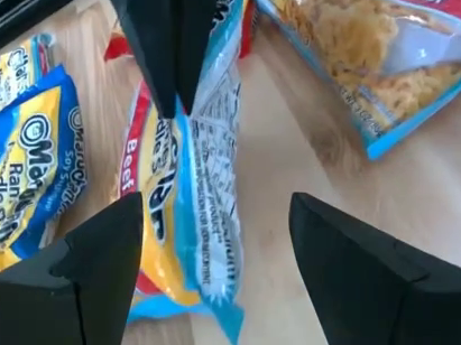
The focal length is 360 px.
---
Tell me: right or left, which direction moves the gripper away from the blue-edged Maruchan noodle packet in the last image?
left
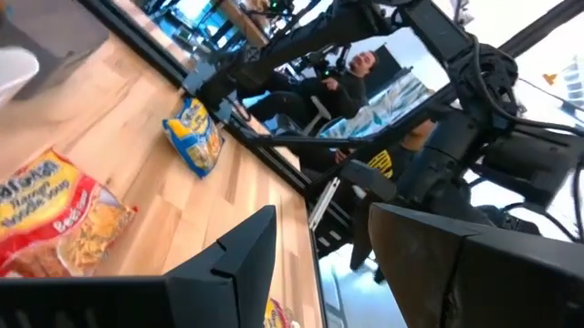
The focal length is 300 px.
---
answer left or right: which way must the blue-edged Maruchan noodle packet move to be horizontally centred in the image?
right
